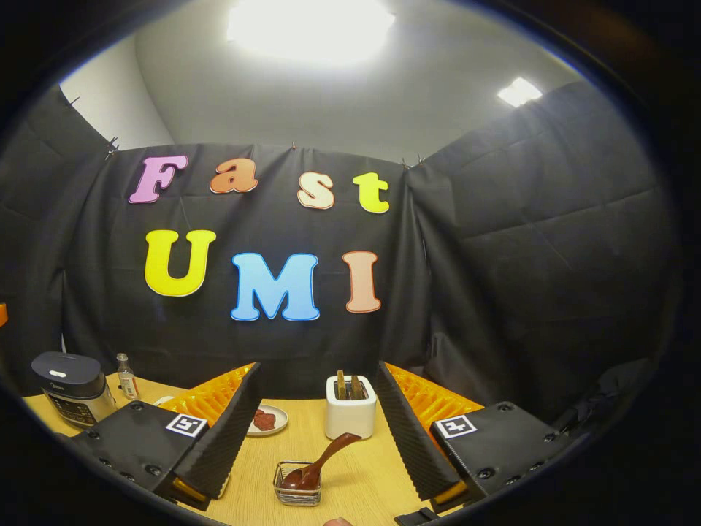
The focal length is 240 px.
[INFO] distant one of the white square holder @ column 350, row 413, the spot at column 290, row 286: the spot at column 290, row 286
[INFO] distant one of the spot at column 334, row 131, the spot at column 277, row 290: the spot at column 334, row 131
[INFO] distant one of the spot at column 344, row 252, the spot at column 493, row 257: the spot at column 344, row 252
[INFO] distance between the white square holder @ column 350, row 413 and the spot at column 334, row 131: 2829 mm
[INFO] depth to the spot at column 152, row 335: 686 mm
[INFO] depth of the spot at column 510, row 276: 716 mm
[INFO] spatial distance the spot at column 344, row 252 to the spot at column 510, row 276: 722 mm
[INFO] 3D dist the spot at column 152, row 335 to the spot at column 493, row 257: 1439 mm
